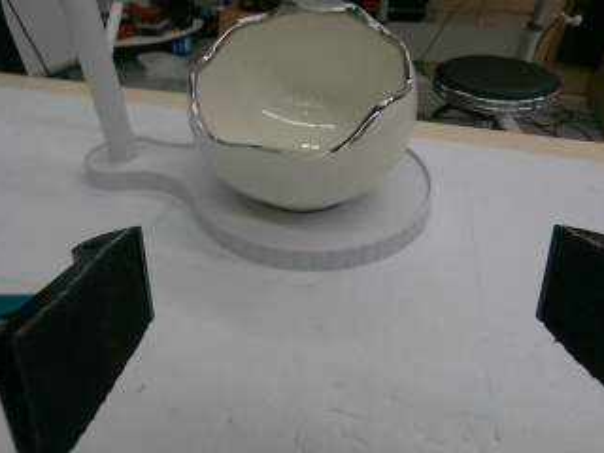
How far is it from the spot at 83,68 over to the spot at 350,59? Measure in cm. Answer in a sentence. The segment joining the spot at 83,68 and the spot at 350,59 has a length of 17.5 centimetres.
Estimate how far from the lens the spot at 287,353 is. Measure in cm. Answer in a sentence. From the lens, the spot at 287,353 is about 19.5 centimetres away.
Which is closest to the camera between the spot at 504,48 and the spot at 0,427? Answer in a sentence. From the camera's viewpoint, the closer of the spot at 504,48 and the spot at 0,427 is the spot at 0,427.
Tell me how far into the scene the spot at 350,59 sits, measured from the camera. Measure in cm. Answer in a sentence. The spot at 350,59 lies at roughly 26.2 centimetres from the camera.
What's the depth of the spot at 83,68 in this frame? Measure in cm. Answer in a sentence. The spot at 83,68 is at a depth of 26.9 centimetres.
